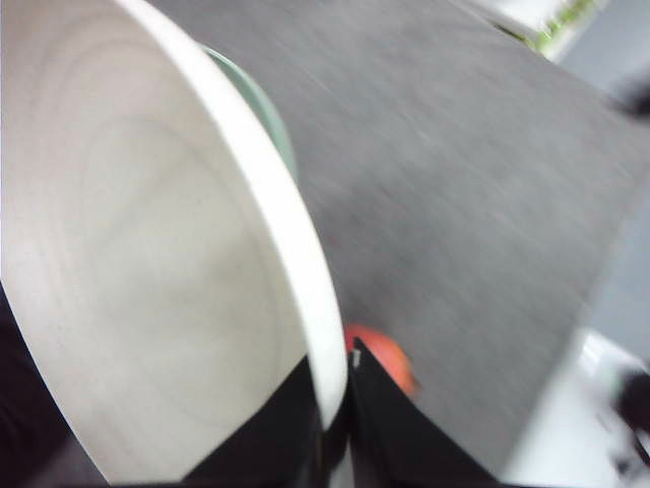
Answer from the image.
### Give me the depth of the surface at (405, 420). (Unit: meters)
0.086m, roughly.

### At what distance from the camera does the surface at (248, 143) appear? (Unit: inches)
That's 3.3in.

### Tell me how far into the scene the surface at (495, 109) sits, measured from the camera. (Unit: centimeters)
61.6cm, roughly.

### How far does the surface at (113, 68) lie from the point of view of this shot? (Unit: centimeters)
13.5cm, roughly.

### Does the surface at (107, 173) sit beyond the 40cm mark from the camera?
No.

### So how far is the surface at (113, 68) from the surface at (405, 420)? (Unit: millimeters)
Estimated: 125mm.

